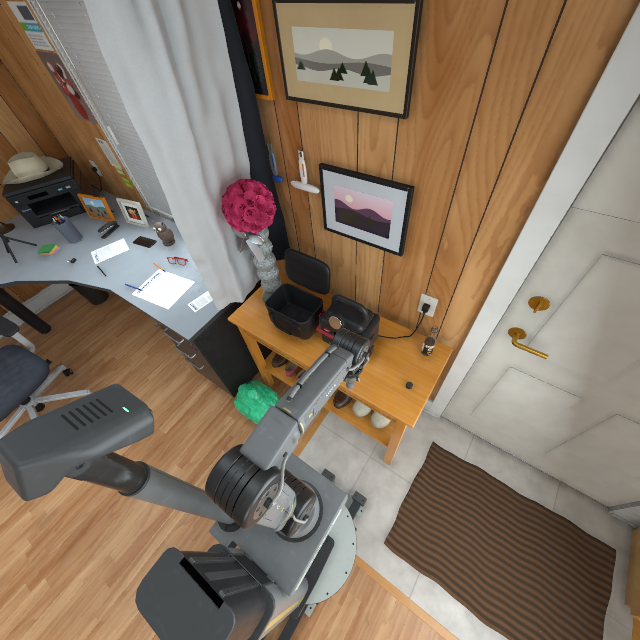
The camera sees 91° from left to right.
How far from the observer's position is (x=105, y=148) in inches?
79.98

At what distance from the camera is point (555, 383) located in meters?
1.21

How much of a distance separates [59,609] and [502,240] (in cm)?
251.7

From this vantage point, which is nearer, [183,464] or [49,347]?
[183,464]

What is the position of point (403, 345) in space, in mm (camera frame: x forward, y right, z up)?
(1388, 372, -114)

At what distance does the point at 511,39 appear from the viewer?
63.8 cm

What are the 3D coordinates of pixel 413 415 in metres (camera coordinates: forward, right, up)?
(1.195, 0.359, -0.367)

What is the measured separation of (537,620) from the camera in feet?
4.45

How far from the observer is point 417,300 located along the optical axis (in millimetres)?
1331

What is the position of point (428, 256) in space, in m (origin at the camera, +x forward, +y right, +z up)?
(1.138, 0.396, 0.232)

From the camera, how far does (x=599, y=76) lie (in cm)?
60.5

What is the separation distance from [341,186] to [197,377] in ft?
5.63

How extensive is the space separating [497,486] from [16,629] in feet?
8.11

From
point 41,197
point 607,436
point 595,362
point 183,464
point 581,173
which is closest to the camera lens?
point 581,173

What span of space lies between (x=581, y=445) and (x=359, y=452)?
3.454 feet

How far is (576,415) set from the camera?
126.3cm

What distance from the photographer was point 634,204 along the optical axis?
0.71 metres

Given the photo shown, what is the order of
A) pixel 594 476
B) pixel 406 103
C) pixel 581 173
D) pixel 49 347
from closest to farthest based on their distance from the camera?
pixel 581 173 < pixel 406 103 < pixel 594 476 < pixel 49 347

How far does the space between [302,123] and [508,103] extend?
0.62 m

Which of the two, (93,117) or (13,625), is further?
(93,117)

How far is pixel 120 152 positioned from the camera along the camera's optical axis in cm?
184.6

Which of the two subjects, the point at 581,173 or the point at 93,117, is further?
the point at 93,117

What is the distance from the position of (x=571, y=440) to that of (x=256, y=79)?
190.3 centimetres
